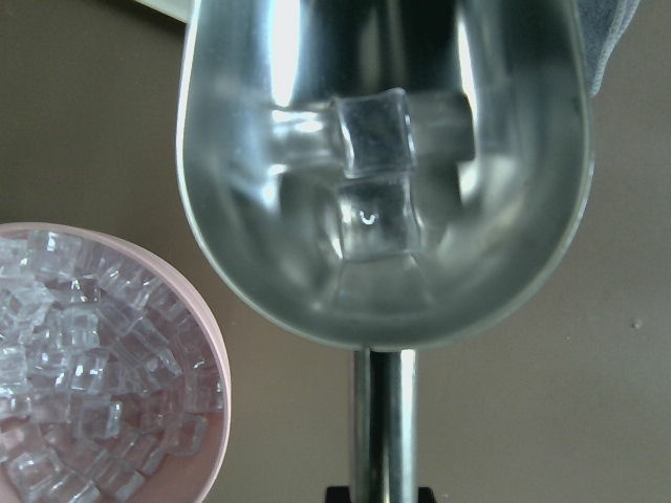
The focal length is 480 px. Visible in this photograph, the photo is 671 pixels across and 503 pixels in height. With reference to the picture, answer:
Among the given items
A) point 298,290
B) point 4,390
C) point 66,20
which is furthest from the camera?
point 66,20

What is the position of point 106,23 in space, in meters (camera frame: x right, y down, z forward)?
(-0.154, -0.151, 0.323)

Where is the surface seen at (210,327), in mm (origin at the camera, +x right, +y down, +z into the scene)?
(-70, 43, 270)

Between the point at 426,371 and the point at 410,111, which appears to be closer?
the point at 410,111

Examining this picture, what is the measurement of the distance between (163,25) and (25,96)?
0.349 ft

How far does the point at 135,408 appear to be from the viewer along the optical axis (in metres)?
0.33

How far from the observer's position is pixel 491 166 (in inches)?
5.02

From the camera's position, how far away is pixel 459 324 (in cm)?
11.5

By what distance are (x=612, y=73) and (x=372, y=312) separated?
1.044 ft

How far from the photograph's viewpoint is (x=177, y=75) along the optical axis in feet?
1.08

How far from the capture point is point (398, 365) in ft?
0.31

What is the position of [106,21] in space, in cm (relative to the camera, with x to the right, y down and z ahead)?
(-15.4, -15.3, 32.3)

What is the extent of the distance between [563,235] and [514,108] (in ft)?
0.12

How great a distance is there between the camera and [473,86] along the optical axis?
12.7cm

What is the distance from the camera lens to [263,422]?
1.207 ft

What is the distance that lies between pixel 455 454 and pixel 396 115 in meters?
0.33

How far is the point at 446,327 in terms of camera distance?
113mm

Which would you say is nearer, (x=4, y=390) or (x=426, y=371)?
(x=4, y=390)

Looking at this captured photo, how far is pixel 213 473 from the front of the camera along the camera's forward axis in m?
0.27

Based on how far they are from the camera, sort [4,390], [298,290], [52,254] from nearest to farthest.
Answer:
[298,290], [52,254], [4,390]

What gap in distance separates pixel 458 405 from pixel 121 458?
0.24 meters

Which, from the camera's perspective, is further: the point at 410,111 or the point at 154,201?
the point at 154,201

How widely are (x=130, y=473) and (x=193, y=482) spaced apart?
61mm
